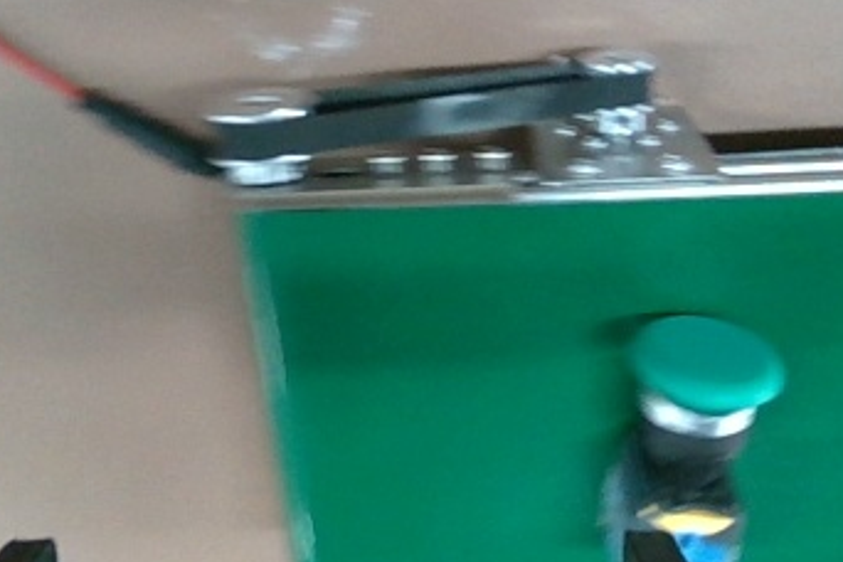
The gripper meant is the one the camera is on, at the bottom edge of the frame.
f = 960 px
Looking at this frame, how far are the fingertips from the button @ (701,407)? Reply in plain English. The button @ (701,407) is located 12.7 centimeters from the end effector's fingertips.
